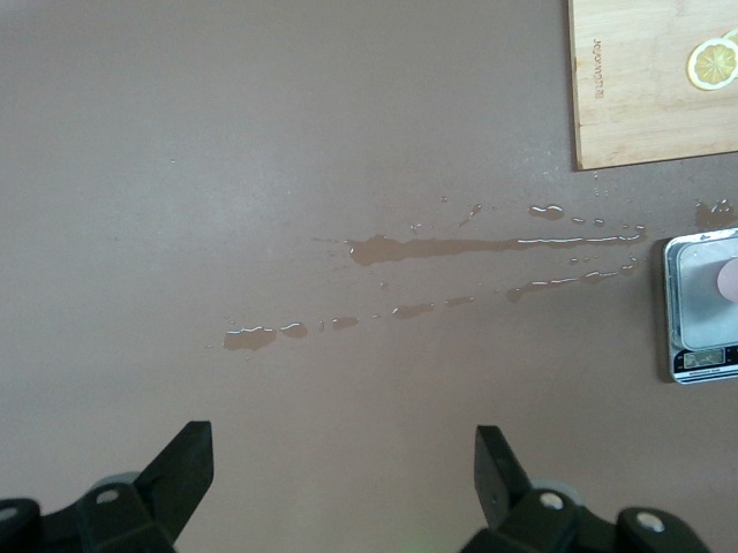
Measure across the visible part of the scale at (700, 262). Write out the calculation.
True size ≈ 20.3 cm
Edges: (701, 234), (701, 381)
Size in pixels = 381 − 234 = 147 px
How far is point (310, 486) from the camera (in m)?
0.656
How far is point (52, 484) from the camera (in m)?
0.659
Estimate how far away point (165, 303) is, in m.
0.615
